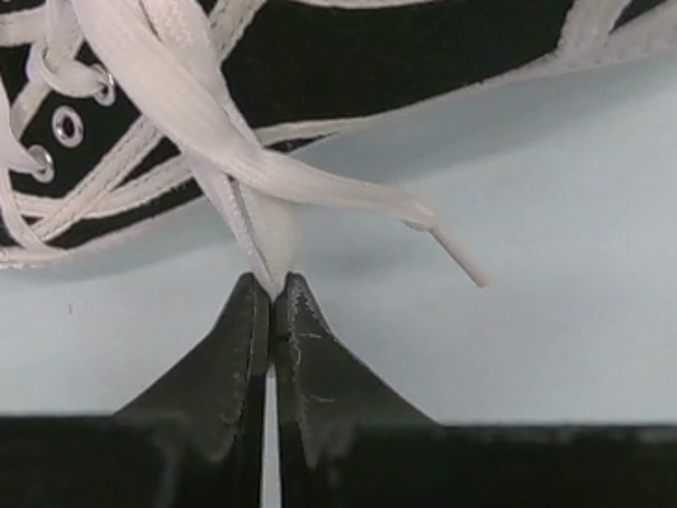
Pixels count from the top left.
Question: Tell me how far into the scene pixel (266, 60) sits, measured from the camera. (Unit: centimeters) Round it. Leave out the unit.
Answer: 12

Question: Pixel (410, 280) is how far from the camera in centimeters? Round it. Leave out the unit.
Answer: 19

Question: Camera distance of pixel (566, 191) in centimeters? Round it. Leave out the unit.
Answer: 18

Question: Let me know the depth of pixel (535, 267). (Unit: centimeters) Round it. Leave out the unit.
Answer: 18

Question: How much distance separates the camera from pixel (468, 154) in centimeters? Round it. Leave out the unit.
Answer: 18

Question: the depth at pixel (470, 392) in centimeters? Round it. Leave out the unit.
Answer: 20

